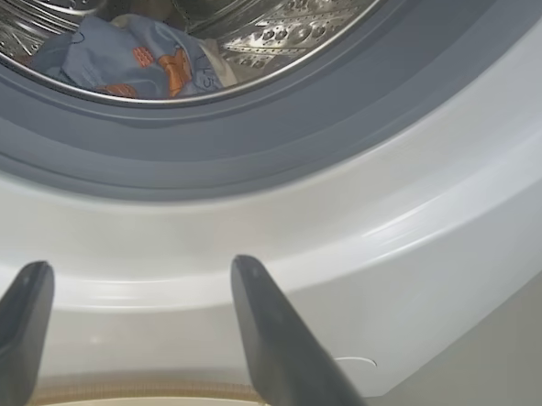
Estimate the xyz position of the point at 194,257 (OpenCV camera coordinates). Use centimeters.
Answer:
(-4.6, 3.4, 27.0)

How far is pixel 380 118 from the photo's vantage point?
23.2cm

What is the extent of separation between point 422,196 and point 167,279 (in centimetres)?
15.5

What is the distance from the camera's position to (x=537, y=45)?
0.744ft

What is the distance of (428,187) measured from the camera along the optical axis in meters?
0.278

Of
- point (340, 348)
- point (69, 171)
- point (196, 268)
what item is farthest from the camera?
point (340, 348)

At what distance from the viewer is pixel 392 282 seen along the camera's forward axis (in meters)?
0.320

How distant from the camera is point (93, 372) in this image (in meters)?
0.293

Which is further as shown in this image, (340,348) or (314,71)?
(340,348)

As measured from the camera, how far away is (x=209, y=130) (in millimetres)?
242

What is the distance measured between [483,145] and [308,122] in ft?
0.317

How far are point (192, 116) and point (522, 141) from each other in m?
0.174

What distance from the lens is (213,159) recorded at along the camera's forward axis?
0.226m

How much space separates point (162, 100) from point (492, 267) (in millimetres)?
247

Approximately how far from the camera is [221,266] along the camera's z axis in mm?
278

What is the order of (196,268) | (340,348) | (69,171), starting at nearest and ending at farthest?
(69,171), (196,268), (340,348)

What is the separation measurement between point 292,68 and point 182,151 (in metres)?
0.085

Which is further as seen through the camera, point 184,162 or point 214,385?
point 214,385

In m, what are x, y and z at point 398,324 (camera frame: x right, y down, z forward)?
(0.094, 0.093, 0.376)

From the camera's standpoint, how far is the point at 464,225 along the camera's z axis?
11.35 inches

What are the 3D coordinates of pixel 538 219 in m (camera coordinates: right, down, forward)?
(0.155, 0.009, 0.307)

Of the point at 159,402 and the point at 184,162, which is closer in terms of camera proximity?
the point at 184,162
